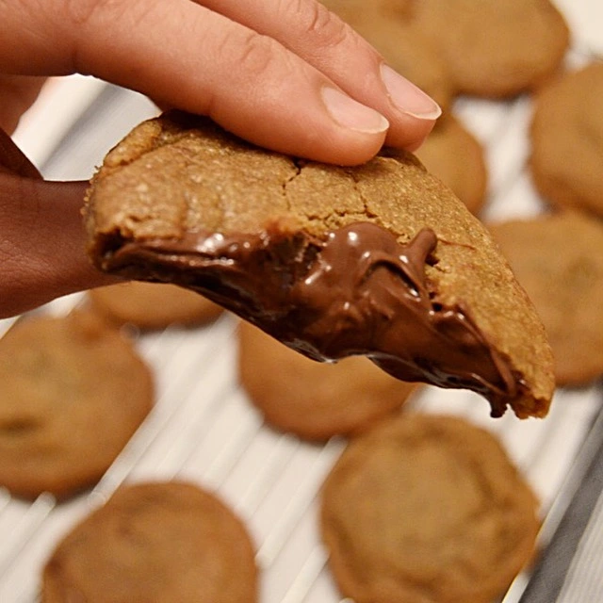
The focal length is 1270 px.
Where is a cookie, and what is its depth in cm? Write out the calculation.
Pixel: (322, 256)
Edge pixels: (100, 170), (548, 347)
Span in pixels = √((548 − 100)² + (347 − 170)²) = 482 px
True span ≈ 7.2 cm
Depth = focal length × true span ÷ span in pixels = 1270 × 7.2 ÷ 482 = 19.0 cm
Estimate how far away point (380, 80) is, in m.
0.228
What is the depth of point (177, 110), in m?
0.212
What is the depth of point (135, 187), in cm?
18.0
